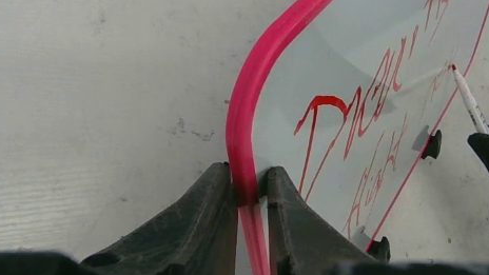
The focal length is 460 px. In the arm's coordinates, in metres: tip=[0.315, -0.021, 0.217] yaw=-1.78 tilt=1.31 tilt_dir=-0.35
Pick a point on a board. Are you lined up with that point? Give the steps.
Board: at (347, 90)
Spot straight below the gripper: (115, 243)
Offset right in the image ~ 0.041 m
Offset up in the image ~ 0.039 m
Image right, in the arm's axes = (cos(yaw), sin(yaw)) = (cos(-1.78), sin(-1.78)) = (-0.208, -0.978)
Image up, in the arm's axes = (-sin(yaw), cos(yaw)) = (0.978, -0.208)
Move = offset right * image right + offset up * image up = 0.041 * (-0.208, -0.978) + 0.039 * (0.978, -0.208) = (0.030, -0.048) m
New position = tip + move = (0.315, -0.021) + (0.030, -0.048) = (0.345, -0.069) m
Distance to move = sqrt(0.030**2 + (-0.048)**2) = 0.057 m
Lined up (within 0.02 m)? 0.057 >= 0.02, so no
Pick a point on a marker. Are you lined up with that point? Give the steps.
Marker: at (483, 124)
Spot straight below the gripper: (115, 243)
Offset right in the image ~ 0.295 m
Offset up in the image ~ 0.118 m
Image right, in the arm's axes = (cos(yaw), sin(yaw)) = (cos(-1.78), sin(-1.78)) = (-0.208, -0.978)
Image up, in the arm's axes = (-sin(yaw), cos(yaw)) = (0.978, -0.208)
Move = offset right * image right + offset up * image up = 0.295 * (-0.208, -0.978) + 0.118 * (0.978, -0.208) = (0.054, -0.313) m
New position = tip + move = (0.315, -0.021) + (0.054, -0.313) = (0.369, -0.334) m
Distance to move = sqrt(0.054**2 + (-0.313)**2) = 0.318 m
Lined up (within 0.02 m)? 0.318 >= 0.02, so no
